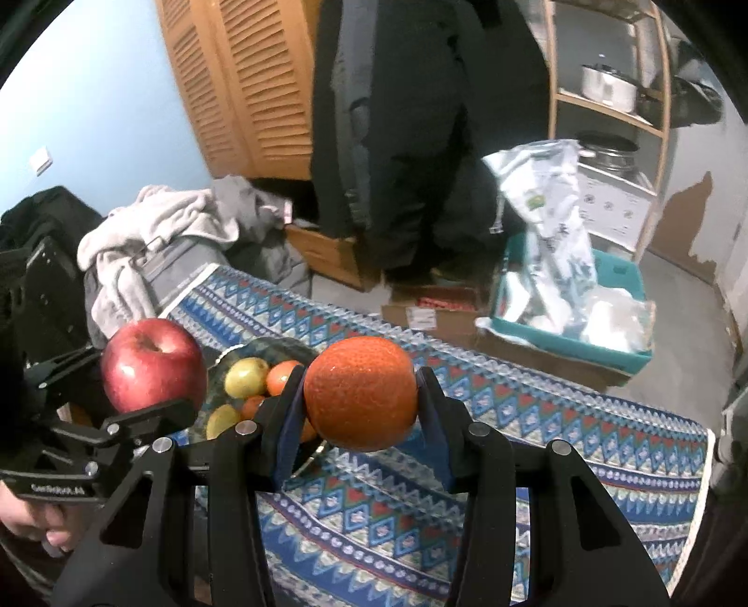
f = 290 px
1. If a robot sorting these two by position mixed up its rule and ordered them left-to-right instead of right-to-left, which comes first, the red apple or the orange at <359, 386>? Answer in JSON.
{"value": "the red apple"}
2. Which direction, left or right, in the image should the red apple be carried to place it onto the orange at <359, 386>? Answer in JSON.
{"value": "right"}
